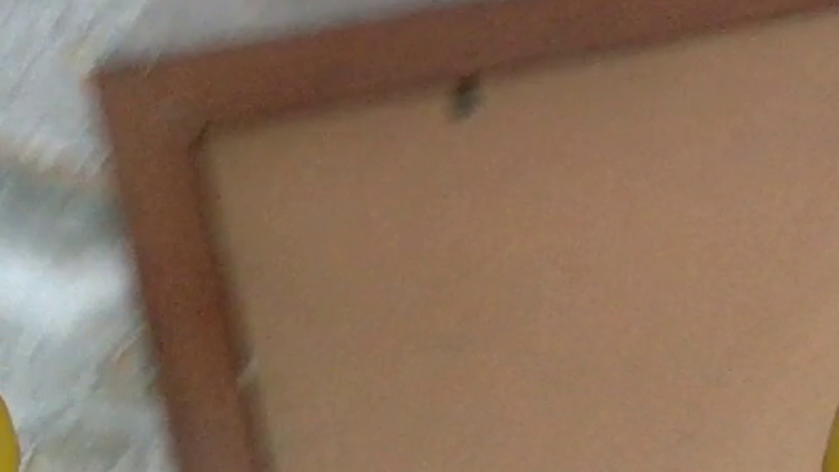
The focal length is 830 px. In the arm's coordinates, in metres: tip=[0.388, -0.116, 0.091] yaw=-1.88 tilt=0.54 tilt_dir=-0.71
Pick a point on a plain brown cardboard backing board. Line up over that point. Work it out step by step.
Plain brown cardboard backing board: at (563, 322)
Where the gripper would land: (338, 325)
Error right in the picture ≈ 0.048 m
Error up in the picture ≈ -0.002 m
Picture right, in the arm's axes = (cos(yaw), sin(yaw)) = (cos(-1.88), sin(-1.88)) = (-0.304, -0.953)
Picture up, in the arm's axes = (-sin(yaw), cos(yaw)) = (0.953, -0.304)
Move = error right × picture right + error up × picture up = 0.048 × (-0.304, -0.953) + (-0.002) × (0.953, -0.304) = (-0.016, -0.045) m
New position = tip + move = (0.388, -0.116) + (-0.016, -0.045) = (0.372, -0.161) m
Distance to move = √((-0.016)² + (-0.045)²) = 0.048 m
Lined up before the move (within 0.02 m)? 0.048 ≥ 0.02, so no
